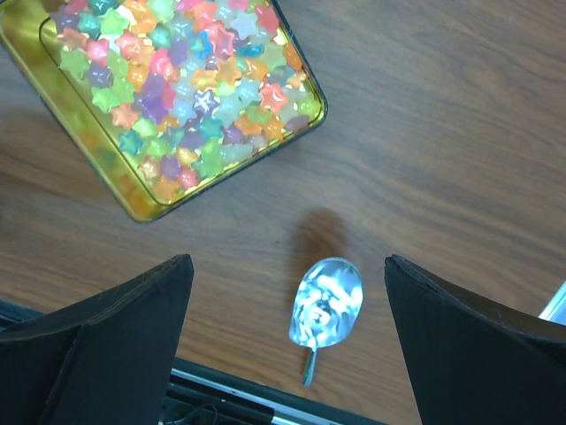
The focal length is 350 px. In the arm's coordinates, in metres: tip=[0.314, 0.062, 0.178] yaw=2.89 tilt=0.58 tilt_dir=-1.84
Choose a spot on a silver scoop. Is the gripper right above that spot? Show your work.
Silver scoop: pixel (325, 305)
Going straight down, the gripper lands at: (286, 182)
Error right in the image ≈ 0.032 m
Error up in the image ≈ -0.094 m
Image right, in the arm's axes = (cos(yaw), sin(yaw)) = (cos(2.89), sin(2.89)) = (-0.969, 0.249)
Image up, in the arm's axes = (-sin(yaw), cos(yaw)) = (-0.249, -0.969)
Move = error right × image right + error up × image up = 0.032 × (-0.969, 0.249) + (-0.094) × (-0.249, -0.969) = (-0.008, 0.099) m
New position = tip + move = (0.314, 0.062) + (-0.008, 0.099) = (0.306, 0.161) m
Length of the move = √((-0.008)² + 0.099²) = 0.099 m
Lined up (within 0.02 m)? 0.099 ≥ 0.02, so no
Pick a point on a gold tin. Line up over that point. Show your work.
Gold tin: pixel (177, 88)
Going straight down, the gripper lands at: (286, 182)
Error right in the image ≈ -0.087 m
Error up in the image ≈ 0.078 m
Image right, in the arm's axes = (cos(yaw), sin(yaw)) = (cos(2.89), sin(2.89)) = (-0.969, 0.249)
Image up, in the arm's axes = (-sin(yaw), cos(yaw)) = (-0.249, -0.969)
Move = error right × image right + error up × image up = -0.087 × (-0.969, 0.249) + 0.078 × (-0.249, -0.969) = (0.065, -0.097) m
New position = tip + move = (0.314, 0.062) + (0.065, -0.097) = (0.379, -0.035) m
Length of the move = √(0.065² + (-0.097)²) = 0.117 m
Already lined up (within 0.02 m)? 0.117 ≥ 0.02, so no
